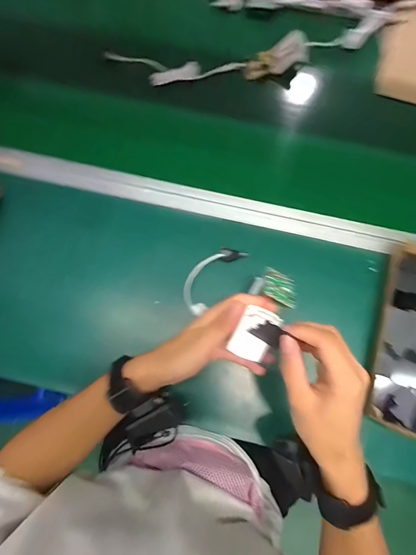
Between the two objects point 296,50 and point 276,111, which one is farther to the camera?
point 276,111

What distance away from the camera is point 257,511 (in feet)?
1.462

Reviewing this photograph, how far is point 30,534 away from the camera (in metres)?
0.270

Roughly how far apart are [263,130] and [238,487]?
0.904 meters

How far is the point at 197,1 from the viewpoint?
0.682 metres

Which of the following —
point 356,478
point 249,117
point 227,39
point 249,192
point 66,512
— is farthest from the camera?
point 249,192

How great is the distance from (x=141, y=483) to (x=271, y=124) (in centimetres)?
94.5

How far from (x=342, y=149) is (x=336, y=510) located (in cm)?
93.7

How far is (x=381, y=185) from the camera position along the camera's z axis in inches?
34.81

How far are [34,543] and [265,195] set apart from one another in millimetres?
989

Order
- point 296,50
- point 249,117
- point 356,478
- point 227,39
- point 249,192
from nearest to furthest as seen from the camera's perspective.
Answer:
point 356,478 → point 296,50 → point 227,39 → point 249,117 → point 249,192

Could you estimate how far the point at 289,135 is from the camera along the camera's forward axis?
952 mm

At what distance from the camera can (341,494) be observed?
0.268 m

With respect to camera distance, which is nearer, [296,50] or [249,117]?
[296,50]

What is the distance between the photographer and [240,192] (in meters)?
1.017

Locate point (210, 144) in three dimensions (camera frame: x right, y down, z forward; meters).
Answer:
(0.007, -0.396, 0.910)

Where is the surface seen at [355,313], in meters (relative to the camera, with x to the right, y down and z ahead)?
(0.228, 0.056, 0.474)

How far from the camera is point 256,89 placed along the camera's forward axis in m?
0.849

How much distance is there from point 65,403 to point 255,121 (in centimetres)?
88.0

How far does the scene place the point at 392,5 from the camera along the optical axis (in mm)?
558

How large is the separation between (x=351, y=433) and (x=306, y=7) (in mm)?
702

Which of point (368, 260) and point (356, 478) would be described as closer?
point (356, 478)

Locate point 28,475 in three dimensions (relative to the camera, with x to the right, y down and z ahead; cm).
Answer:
(-19.7, 21.7, 33.6)
